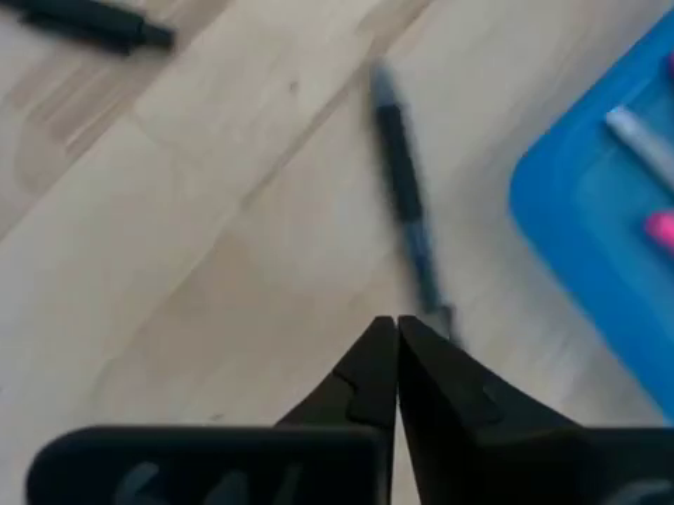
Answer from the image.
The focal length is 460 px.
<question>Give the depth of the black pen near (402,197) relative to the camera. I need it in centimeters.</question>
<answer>15.1 centimeters</answer>
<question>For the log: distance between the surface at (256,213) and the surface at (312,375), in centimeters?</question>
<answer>5.6 centimeters</answer>
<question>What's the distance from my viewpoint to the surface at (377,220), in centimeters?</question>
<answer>15.4 centimeters</answer>
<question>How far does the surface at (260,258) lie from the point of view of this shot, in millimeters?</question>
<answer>146 millimeters</answer>
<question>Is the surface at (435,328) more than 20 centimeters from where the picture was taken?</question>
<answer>no</answer>
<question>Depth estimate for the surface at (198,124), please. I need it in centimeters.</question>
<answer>14.1 centimeters</answer>
